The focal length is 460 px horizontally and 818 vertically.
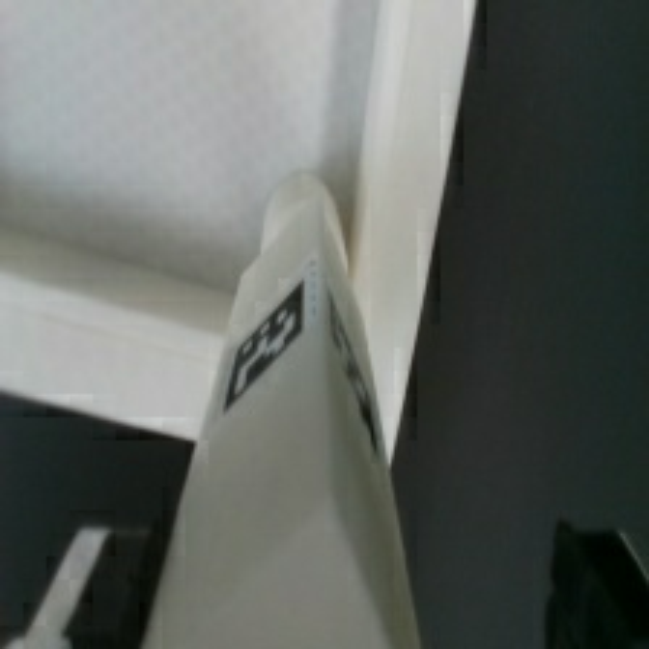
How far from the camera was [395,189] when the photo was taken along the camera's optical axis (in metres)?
0.165

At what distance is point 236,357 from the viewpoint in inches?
3.70

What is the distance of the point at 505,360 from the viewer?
21.6 cm

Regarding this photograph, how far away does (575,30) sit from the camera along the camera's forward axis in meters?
0.185

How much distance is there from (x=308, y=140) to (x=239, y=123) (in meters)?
0.028

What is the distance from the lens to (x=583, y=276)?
0.210m

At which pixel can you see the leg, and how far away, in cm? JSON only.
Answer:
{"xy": [291, 436], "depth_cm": 7.0}

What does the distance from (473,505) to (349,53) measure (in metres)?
0.141

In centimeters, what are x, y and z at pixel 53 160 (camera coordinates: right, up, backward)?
(-10.7, 3.5, -17.8)

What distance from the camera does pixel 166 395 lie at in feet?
0.577

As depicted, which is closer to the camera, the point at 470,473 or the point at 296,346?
the point at 296,346

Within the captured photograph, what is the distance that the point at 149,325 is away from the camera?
17.1cm

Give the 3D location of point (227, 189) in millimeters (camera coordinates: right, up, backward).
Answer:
(-42, 30, -187)

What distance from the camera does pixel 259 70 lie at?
17.8 cm

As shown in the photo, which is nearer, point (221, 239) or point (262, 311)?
point (262, 311)

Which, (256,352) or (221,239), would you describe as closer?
(256,352)

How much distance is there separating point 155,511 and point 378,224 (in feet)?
0.440

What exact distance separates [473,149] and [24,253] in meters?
0.179
